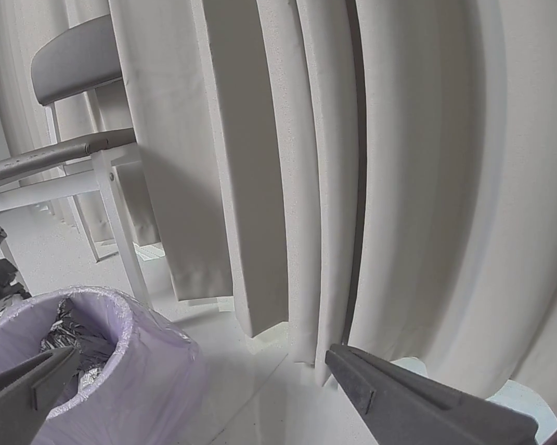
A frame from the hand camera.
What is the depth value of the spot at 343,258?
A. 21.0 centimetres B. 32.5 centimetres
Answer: B
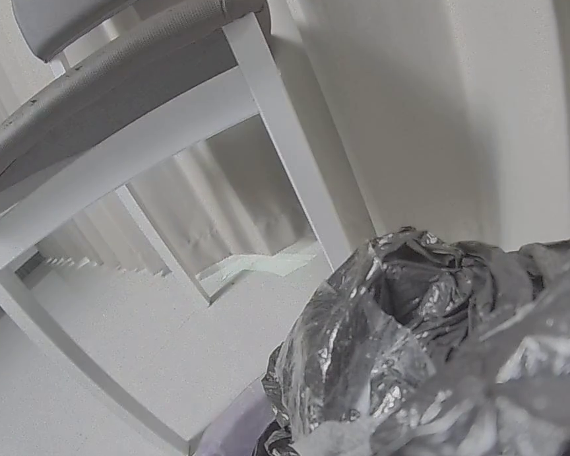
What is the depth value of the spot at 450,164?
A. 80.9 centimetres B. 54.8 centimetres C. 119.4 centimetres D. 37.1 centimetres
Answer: D
